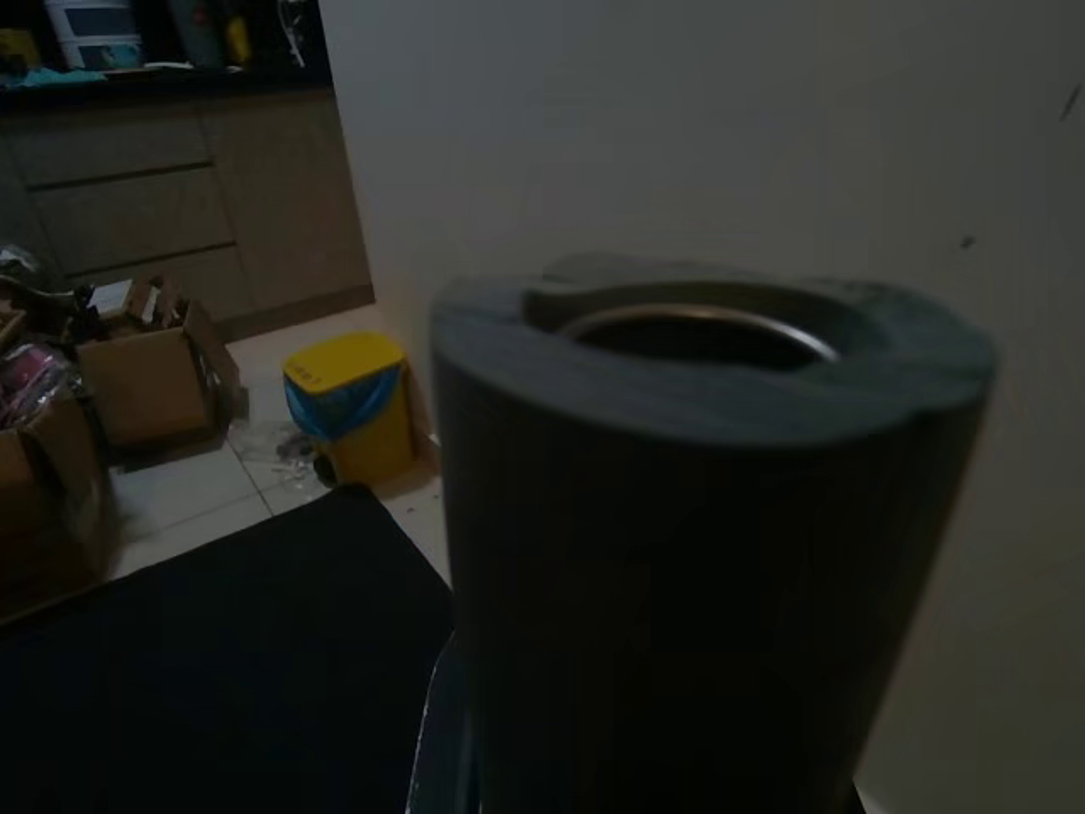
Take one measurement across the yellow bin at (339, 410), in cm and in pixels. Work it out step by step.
Actual size ≈ 22.2 cm
Edges: (292, 415), (405, 404)
Size in the image = √((405 - 292)² + (415 - 404)²) = 114 px
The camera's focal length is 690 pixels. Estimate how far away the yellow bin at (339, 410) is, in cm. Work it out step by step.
Distance = focal length · actual size / size in the image = 690 · 22.2 / 114 = 134.4 cm
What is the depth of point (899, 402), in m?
0.11
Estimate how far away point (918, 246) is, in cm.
50.1
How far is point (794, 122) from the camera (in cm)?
55.0
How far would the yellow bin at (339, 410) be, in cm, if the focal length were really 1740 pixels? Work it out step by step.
Distance = focal length · actual size / size in the image = 1740 · 22.2 / 114 = 338.8 cm
